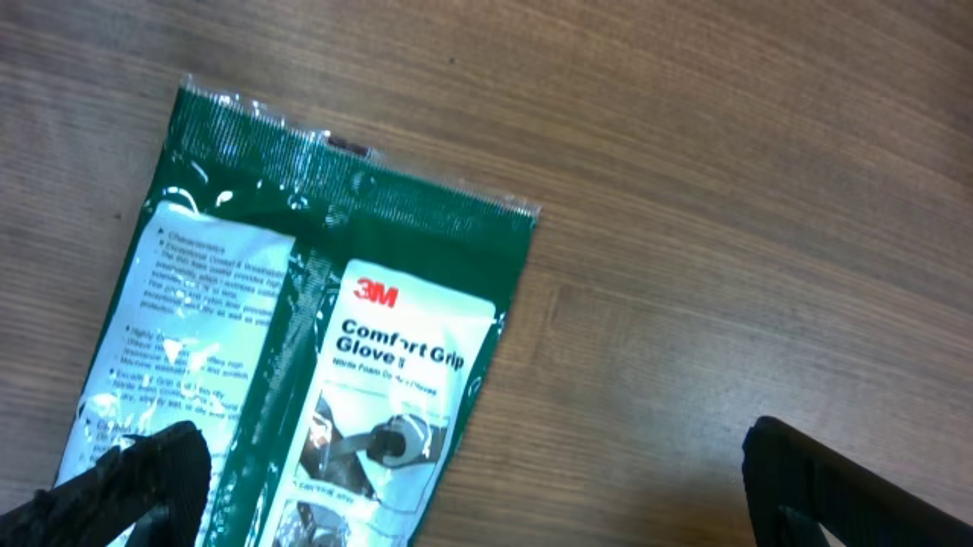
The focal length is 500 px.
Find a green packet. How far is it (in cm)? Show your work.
Location: (306, 319)
Opposite edges: (118, 284), (472, 409)
Apparent size = √((472 - 118)² + (409 - 284)²) = 375 px
Physical size ≈ 14.2 cm
Depth = focal length · physical size / apparent size = 500 · 14.2 / 375 = 18.9 cm
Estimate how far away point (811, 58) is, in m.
0.25
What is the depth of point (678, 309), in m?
0.23
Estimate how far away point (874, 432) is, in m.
0.26
